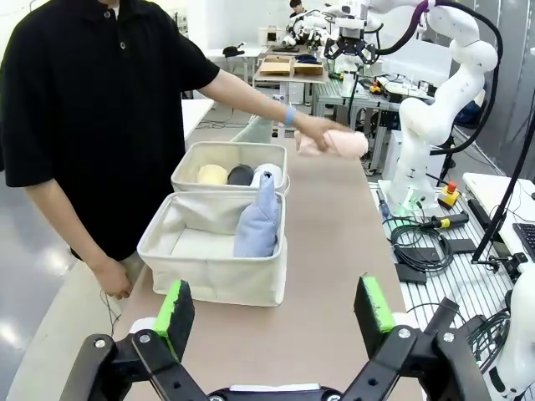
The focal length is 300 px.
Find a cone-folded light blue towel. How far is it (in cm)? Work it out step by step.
Location: (259, 223)
Edge pixels: (243, 213), (279, 218)
Apparent size = sqrt((279 - 243)^2 + (218 - 213)^2) = 36 px
Actual size ≈ 7.7 cm
Depth = focal length * actual size / apparent size = 300 * 7.7 / 36 = 64.2 cm
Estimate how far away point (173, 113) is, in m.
0.750
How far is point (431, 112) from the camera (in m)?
0.839
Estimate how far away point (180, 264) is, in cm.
53.2
